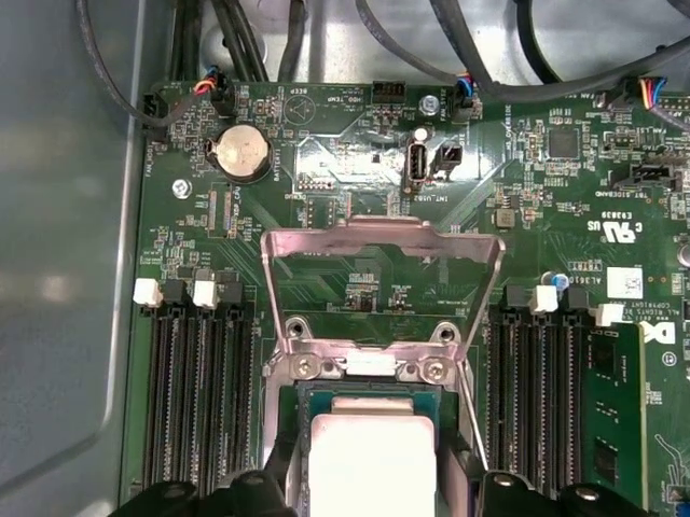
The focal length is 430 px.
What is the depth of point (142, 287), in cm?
14.4
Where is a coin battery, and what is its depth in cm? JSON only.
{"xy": [243, 151], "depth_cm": 16.0}
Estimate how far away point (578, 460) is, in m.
0.150
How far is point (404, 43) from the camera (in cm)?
18.2
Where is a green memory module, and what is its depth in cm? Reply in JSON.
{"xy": [615, 421], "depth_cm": 13.3}
